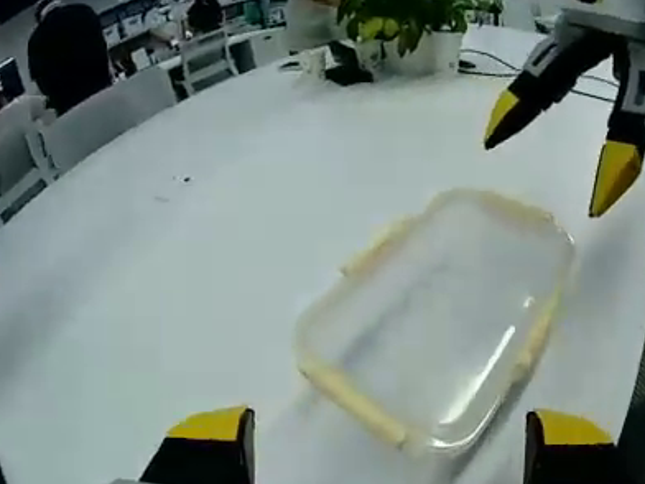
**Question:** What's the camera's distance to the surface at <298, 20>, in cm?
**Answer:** 138.8 centimetres.

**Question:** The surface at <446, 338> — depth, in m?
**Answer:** 0.230 metres.

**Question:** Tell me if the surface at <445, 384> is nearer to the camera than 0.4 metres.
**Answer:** Yep.

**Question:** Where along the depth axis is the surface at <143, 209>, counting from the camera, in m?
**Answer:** 0.470 metres.

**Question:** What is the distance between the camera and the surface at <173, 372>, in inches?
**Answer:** 9.9 inches.

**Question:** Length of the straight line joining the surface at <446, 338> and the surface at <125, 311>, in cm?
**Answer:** 30.8 centimetres.

